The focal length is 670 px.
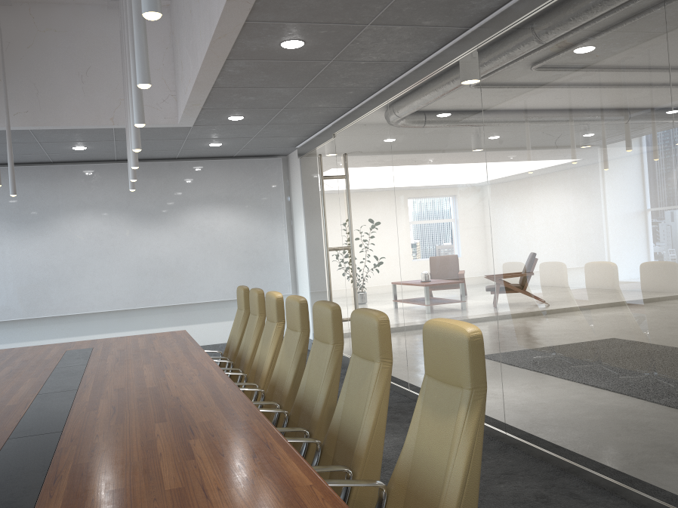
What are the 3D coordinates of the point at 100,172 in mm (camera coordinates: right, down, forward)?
(-3990, -1362, 11110)

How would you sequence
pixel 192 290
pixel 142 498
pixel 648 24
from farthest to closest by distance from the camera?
pixel 192 290
pixel 648 24
pixel 142 498

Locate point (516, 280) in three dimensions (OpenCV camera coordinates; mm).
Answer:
(1408, 210, 5353)

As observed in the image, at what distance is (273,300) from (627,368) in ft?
9.23

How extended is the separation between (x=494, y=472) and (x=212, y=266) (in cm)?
761

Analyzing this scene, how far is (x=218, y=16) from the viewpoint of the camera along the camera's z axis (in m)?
4.92

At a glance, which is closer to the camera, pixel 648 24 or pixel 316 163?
pixel 648 24

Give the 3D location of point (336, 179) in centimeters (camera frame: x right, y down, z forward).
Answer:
(-4, -106, 952)

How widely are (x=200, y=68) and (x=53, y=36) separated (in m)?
3.14

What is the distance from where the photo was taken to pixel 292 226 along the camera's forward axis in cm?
1227

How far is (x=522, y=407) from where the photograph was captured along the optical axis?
540cm

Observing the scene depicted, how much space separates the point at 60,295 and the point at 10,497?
9013mm

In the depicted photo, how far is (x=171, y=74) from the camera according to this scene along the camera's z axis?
8575mm

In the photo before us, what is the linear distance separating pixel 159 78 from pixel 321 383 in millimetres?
5765

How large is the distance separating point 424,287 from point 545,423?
2.19 m

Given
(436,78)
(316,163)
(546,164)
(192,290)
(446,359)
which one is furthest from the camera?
(192,290)

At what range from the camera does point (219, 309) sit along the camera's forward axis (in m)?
11.9

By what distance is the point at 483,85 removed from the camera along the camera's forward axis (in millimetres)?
5597

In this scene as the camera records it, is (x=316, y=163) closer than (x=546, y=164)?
No

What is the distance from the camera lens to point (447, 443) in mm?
2715

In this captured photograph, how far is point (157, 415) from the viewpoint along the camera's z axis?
12.1 ft

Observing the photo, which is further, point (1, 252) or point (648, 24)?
point (1, 252)

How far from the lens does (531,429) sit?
5308 mm
